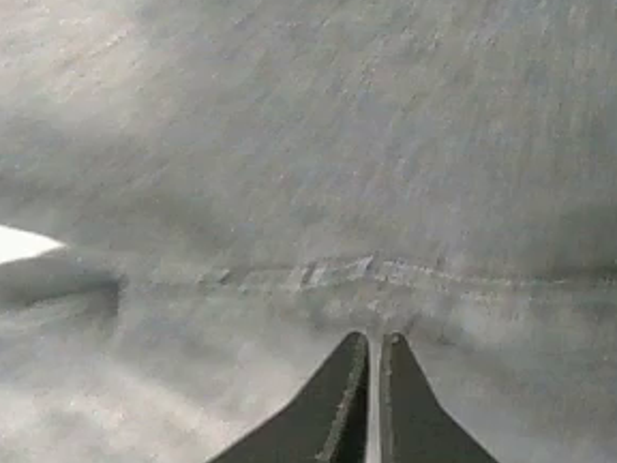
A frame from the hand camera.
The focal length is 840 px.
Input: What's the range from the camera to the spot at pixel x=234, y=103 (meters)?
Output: 0.222 meters.
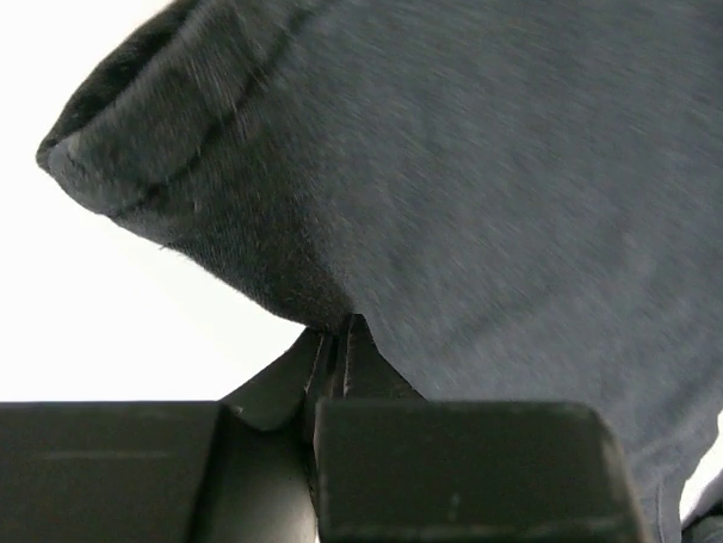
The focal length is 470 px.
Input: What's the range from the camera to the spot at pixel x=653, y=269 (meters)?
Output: 0.166 meters.
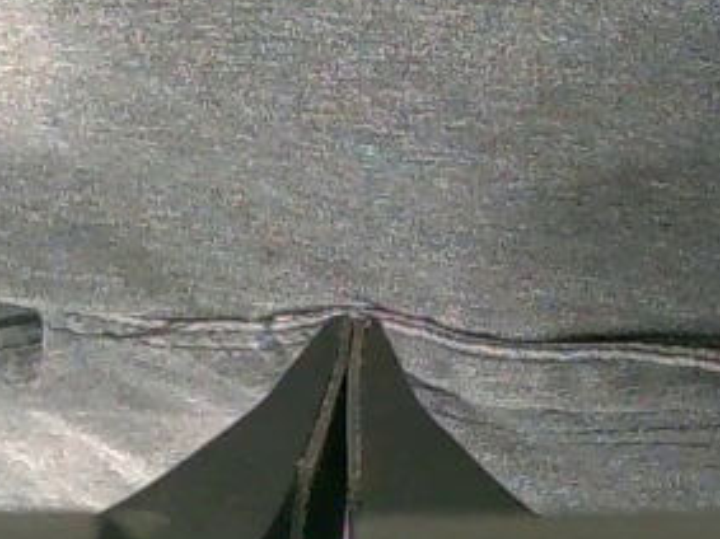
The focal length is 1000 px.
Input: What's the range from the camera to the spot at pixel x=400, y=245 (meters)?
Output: 0.203 meters.
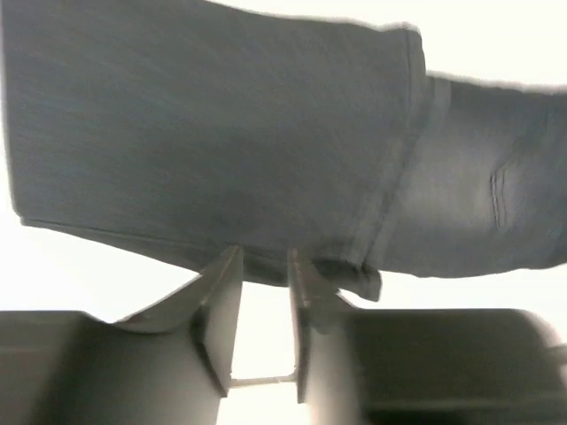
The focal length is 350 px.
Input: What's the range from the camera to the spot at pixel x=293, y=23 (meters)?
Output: 0.256 meters.
